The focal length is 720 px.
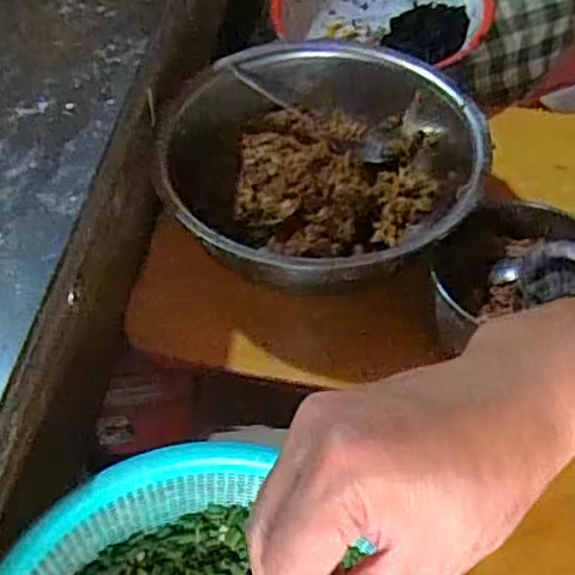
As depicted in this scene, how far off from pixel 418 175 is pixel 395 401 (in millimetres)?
502

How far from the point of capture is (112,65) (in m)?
0.573

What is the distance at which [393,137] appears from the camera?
73.9 cm

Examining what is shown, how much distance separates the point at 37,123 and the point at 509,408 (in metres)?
0.418

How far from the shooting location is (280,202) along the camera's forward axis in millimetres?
681

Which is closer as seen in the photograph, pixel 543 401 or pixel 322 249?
pixel 543 401

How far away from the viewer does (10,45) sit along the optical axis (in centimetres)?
60.5

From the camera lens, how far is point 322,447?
0.229 metres

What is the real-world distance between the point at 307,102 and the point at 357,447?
1.863 feet

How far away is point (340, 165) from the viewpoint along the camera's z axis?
0.706m

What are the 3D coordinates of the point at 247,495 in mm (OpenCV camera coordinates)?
(-27, 138, 463)

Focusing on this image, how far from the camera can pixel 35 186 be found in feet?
1.565

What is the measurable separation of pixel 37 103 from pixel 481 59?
517 mm

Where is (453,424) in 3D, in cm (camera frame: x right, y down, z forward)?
(5.3, 4.5, 23.5)

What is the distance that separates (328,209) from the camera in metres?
0.686

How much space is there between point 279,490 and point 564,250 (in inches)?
6.02

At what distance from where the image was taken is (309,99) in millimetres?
740

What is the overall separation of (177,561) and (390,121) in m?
0.480

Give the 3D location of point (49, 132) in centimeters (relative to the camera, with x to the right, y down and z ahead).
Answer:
(-17.6, -11.2, 52.0)
